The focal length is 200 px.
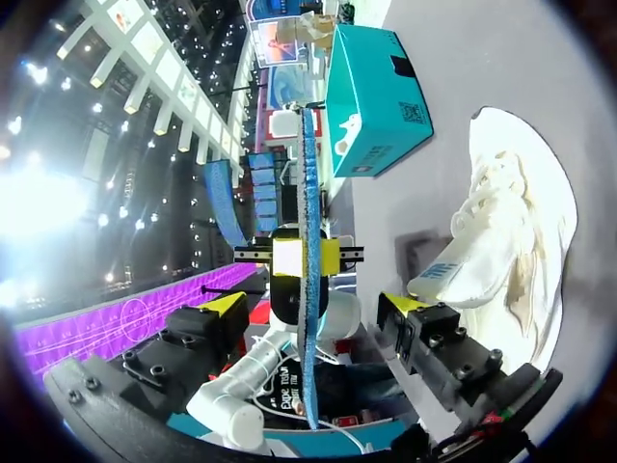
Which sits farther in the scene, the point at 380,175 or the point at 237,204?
the point at 237,204

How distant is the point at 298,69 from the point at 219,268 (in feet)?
28.156

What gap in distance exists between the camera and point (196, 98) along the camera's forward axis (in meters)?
5.870

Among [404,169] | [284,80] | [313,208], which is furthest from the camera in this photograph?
[284,80]

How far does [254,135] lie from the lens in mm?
8016

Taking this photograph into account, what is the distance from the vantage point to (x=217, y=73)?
261.72 inches

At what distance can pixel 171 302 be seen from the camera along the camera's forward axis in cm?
536.6

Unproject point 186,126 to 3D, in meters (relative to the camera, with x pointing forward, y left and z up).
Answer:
(5.769, 4.530, 3.411)

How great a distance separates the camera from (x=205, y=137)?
264.49 inches

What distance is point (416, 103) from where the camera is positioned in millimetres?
287

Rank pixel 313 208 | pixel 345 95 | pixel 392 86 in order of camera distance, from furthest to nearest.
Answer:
pixel 345 95
pixel 392 86
pixel 313 208

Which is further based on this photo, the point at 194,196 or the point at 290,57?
the point at 194,196

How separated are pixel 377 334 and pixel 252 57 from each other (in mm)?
10652

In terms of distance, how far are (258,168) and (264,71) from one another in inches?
176.17

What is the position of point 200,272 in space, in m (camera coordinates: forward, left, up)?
(7.285, 4.594, -2.080)

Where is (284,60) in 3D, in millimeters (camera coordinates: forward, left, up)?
(5631, 991, 5806)

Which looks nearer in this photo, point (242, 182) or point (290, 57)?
point (290, 57)

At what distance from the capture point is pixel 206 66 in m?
5.932

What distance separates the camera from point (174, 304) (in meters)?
5.520

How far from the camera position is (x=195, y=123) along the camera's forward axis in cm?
623.6

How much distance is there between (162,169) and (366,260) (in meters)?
6.961

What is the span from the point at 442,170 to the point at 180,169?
25.438ft

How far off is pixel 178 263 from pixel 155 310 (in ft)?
6.736
